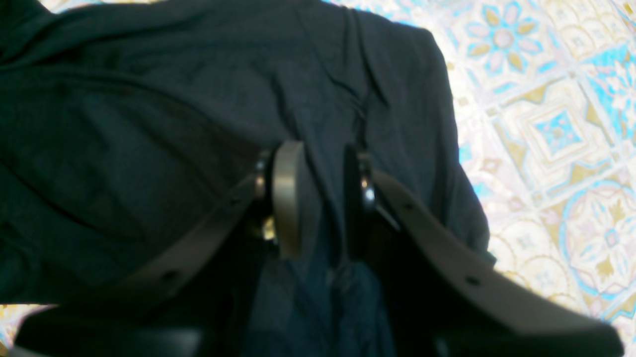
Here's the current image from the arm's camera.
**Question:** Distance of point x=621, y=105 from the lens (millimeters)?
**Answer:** Around 213 millimeters.

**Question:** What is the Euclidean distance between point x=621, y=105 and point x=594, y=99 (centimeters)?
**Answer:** Approximately 2.2 centimeters.

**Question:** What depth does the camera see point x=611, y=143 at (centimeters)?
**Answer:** Maybe 20.8 centimeters.

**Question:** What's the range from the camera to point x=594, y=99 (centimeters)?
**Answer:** Estimated at 21.4 centimeters.

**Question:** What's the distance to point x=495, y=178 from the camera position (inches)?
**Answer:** It's about 8.2 inches away.

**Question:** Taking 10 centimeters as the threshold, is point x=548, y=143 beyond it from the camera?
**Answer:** Yes

